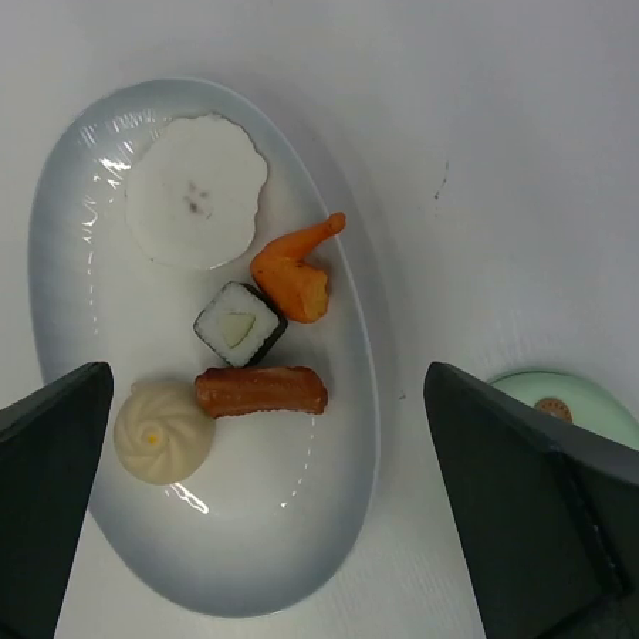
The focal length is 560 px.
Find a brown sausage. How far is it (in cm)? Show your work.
Location: (227, 391)
Opposite edges: (196, 393), (325, 391)
Apparent size = √((325 − 196)² + (393 − 391)²) = 129 px
Actual size ≈ 7.4 cm
Depth = focal length × actual size ÷ apparent size = 560 × 7.4 ÷ 129 = 32.1 cm
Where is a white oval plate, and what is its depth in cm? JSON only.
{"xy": [243, 538], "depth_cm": 33.4}
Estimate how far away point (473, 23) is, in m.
0.334
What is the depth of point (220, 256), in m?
0.334
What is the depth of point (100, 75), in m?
0.374
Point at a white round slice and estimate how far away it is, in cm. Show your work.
Location: (199, 178)
Opposite edges: (177, 265), (211, 115)
Apparent size = √((211 − 177)² + (265 − 115)²) = 154 px
Actual size ≈ 9.2 cm
Depth = focal length × actual size ÷ apparent size = 560 × 9.2 ÷ 154 = 33.5 cm
